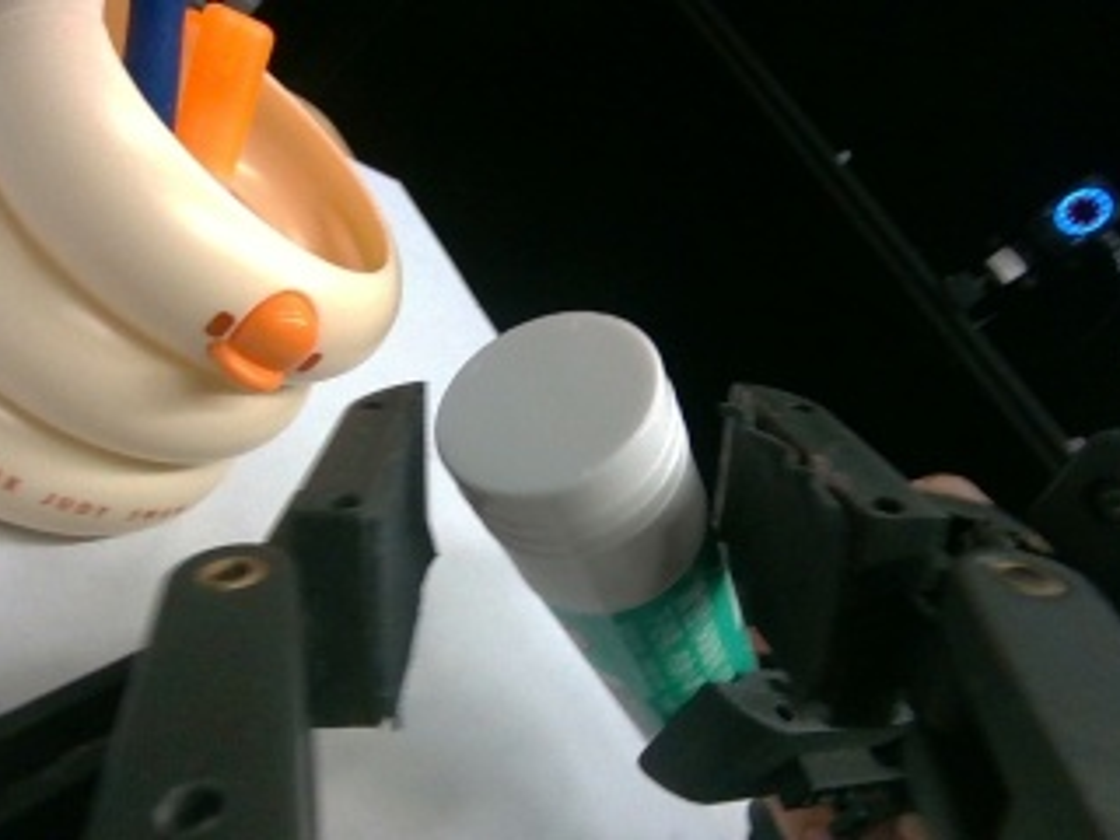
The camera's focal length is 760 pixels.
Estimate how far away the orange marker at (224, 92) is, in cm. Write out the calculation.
True span ≈ 1.6 cm
Opposite edges: (184, 87), (257, 97)
Apparent span = √((257 − 184)² + (97 − 87)²) = 74 px
Depth = focal length × true span ÷ apparent span = 760 × 1.6 ÷ 74 = 16.4 cm
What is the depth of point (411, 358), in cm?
42.4
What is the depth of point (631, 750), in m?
0.35
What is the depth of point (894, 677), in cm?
8.2
